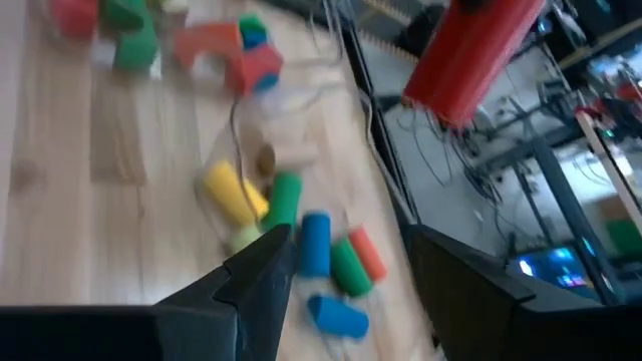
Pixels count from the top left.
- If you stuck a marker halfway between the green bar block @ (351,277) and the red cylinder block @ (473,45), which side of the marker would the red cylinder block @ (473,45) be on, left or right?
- right
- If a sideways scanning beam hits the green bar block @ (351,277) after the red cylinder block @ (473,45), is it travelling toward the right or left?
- left
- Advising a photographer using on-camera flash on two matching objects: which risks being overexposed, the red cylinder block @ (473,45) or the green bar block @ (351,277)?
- the red cylinder block
